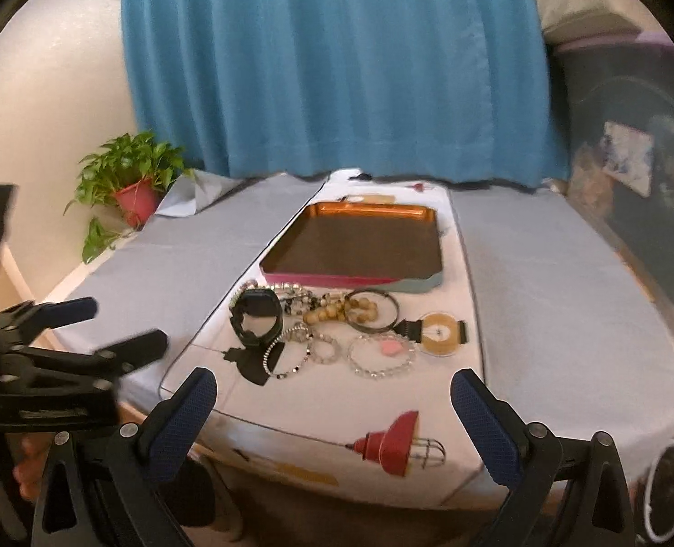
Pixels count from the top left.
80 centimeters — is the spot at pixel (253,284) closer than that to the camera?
Yes

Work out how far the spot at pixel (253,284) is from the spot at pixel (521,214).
54.8 centimeters

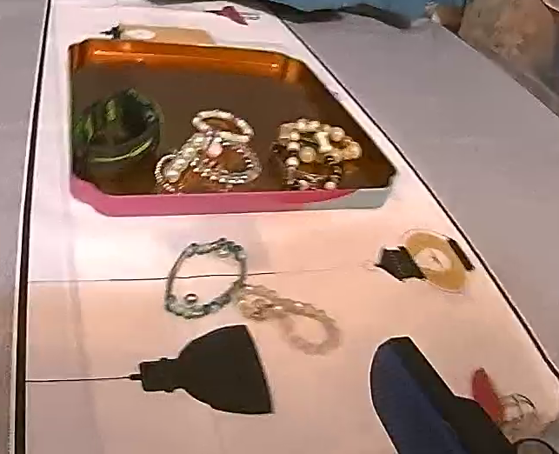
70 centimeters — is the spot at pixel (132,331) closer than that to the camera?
Yes

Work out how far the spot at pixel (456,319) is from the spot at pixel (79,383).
23.6 centimeters

